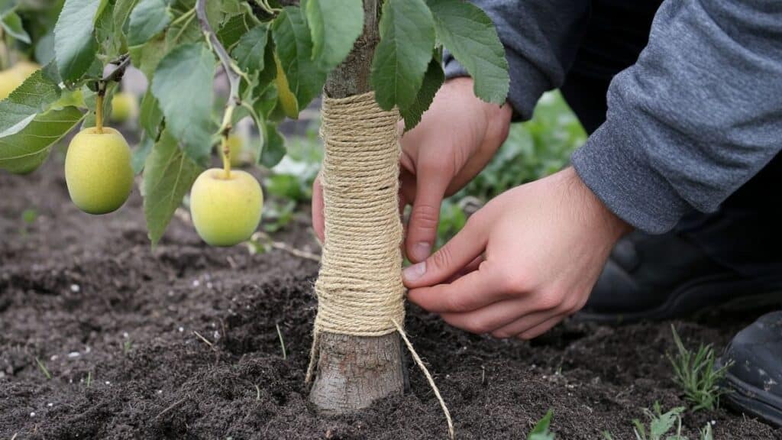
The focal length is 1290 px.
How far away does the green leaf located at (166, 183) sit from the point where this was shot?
35.1 inches.
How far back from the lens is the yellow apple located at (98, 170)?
35.7 inches.
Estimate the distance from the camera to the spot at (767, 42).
35.6 inches.
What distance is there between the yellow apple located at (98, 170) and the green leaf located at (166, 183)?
2.1 inches.
